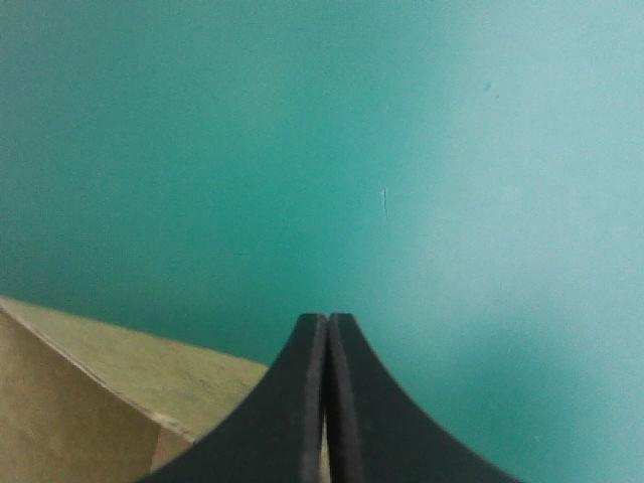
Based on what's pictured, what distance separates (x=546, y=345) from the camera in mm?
256

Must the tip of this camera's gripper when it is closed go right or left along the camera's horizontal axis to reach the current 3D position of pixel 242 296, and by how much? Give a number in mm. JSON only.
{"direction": "left", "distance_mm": 53}

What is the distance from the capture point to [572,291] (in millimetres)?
258

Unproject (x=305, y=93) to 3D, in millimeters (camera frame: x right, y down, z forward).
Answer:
(-11, -88, 350)

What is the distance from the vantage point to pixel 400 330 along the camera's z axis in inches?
11.18

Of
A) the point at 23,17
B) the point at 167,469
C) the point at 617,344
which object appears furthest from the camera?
the point at 23,17

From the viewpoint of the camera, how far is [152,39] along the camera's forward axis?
0.418 metres

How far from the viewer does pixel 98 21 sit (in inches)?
17.60

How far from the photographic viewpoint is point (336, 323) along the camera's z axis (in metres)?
0.112

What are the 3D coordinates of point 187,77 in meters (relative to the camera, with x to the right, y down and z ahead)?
(-0.105, -0.110, 0.393)

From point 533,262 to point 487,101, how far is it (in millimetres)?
100

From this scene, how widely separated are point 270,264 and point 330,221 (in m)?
0.049

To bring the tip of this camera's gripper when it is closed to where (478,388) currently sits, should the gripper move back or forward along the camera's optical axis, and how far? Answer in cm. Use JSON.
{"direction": "forward", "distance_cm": 14.1}

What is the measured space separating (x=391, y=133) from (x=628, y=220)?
13.9cm

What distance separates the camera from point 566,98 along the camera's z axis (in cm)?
28.3

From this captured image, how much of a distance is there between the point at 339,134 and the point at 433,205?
81mm

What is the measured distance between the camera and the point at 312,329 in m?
0.107

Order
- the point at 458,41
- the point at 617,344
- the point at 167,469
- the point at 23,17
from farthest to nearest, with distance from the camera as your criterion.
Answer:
the point at 23,17
the point at 458,41
the point at 617,344
the point at 167,469

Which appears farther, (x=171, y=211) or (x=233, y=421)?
(x=171, y=211)

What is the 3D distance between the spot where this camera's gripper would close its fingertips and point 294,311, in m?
0.192

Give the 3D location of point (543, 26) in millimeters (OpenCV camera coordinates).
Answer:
(132, -114, 298)

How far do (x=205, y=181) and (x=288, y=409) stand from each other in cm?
29.7

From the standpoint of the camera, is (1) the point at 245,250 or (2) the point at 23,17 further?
(2) the point at 23,17

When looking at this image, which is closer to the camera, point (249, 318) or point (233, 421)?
point (233, 421)

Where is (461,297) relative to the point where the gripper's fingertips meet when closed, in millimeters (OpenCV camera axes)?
(76, 12, 154)

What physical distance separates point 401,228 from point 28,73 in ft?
1.228

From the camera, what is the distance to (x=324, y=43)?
35.5 centimetres
